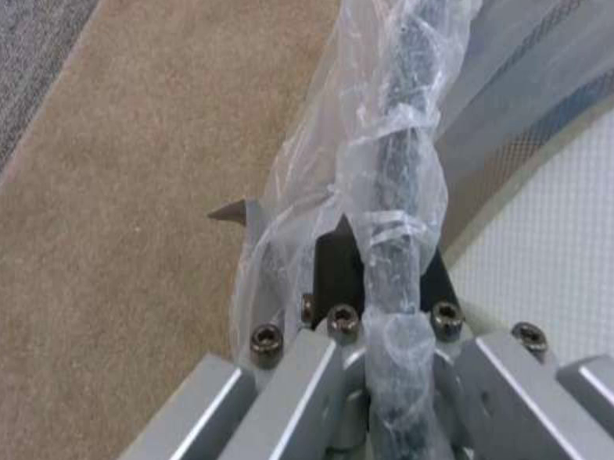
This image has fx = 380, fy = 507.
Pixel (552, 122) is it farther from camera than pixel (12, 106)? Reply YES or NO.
NO.
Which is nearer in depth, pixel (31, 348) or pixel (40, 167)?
pixel (31, 348)
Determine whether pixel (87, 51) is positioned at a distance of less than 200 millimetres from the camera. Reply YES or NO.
NO.
